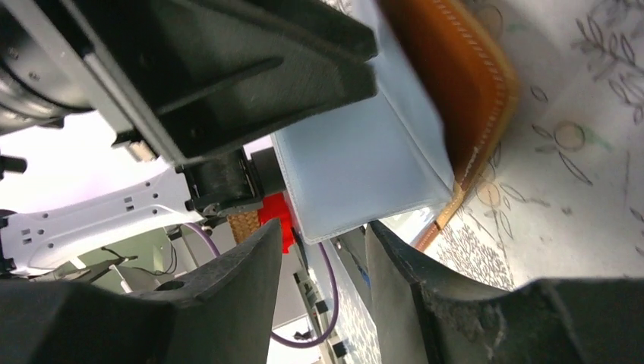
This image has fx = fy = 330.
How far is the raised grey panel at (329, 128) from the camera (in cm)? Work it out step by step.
True size: about 6.6 cm
Endpoints: (274, 145), (430, 99)
Size in pixels = sqrt((430 - 274)^2 + (145 - 99)^2) = 163 px
Depth = focal length * true size / size in pixels = 330 * 6.6 / 163 = 13.4 cm
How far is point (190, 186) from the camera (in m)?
0.382
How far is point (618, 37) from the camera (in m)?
0.072
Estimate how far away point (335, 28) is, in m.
0.136
